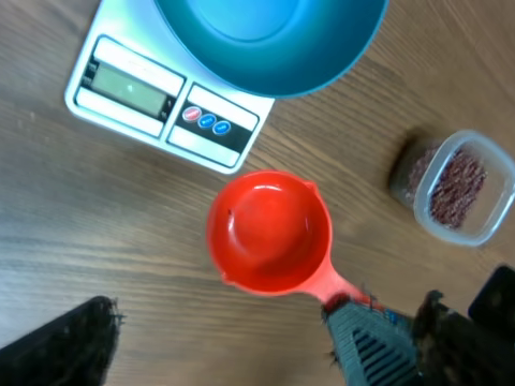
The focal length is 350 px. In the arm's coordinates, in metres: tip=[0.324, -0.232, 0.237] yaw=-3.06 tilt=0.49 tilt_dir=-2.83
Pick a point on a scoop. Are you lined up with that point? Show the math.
Scoop: pixel (267, 219)
Where the gripper would land: (138, 146)
Gap right in the image ≈ 0.041 m
Gap up in the image ≈ -0.010 m
Image right, in the arm's axes = (cos(yaw), sin(yaw)) = (cos(-3.06), sin(-3.06)) = (-0.997, -0.082)
Image up, in the arm's axes = (-sin(yaw), cos(yaw)) = (0.082, -0.997)
Move = gap right × image right + gap up × image up = 0.041 × (-0.997, -0.082) + (-0.010) × (0.082, -0.997) = (-0.042, 0.007) m
New position = tip + move = (0.324, -0.232) + (-0.042, 0.007) = (0.282, -0.225) m
Distance to move = √((-0.042)² + 0.007²) = 0.043 m
Lined up (within 0.02 m)? 0.043 ≥ 0.02, so no
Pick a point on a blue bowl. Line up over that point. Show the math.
Blue bowl: pixel (280, 46)
Where the gripper would land: (138, 146)
Gap right in the image ≈ 0.111 m
Gap up in the image ≈ 0.080 m
Image right, in the arm's axes = (cos(yaw), sin(yaw)) = (cos(-3.06), sin(-3.06)) = (-0.997, -0.082)
Image up, in the arm's axes = (-sin(yaw), cos(yaw)) = (0.082, -0.997)
Move = gap right × image right + gap up × image up = 0.111 × (-0.997, -0.082) + 0.080 × (0.082, -0.997) = (-0.104, -0.089) m
New position = tip + move = (0.324, -0.232) + (-0.104, -0.089) = (0.220, -0.321) m
Distance to move = √((-0.104)² + (-0.089)²) = 0.137 m
Lined up already (within 0.02 m)? 0.137 ≥ 0.02, so no
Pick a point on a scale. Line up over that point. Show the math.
Scale: pixel (144, 91)
Where the gripper would land: (138, 146)
Gap right in the image ≈ 0.007 m
Gap up in the image ≈ 0.047 m
Image right, in the arm's axes = (cos(yaw), sin(yaw)) = (cos(-3.06), sin(-3.06)) = (-0.997, -0.082)
Image up, in the arm's axes = (-sin(yaw), cos(yaw)) = (0.082, -0.997)
Move = gap right × image right + gap up × image up = 0.007 × (-0.997, -0.082) + 0.047 × (0.082, -0.997) = (-0.003, -0.047) m
New position = tip + move = (0.324, -0.232) + (-0.003, -0.047) = (0.321, -0.279) m
Distance to move = √((-0.003)² + (-0.047)²) = 0.047 m
Lined up already (within 0.02 m)? 0.047 ≥ 0.02, so no
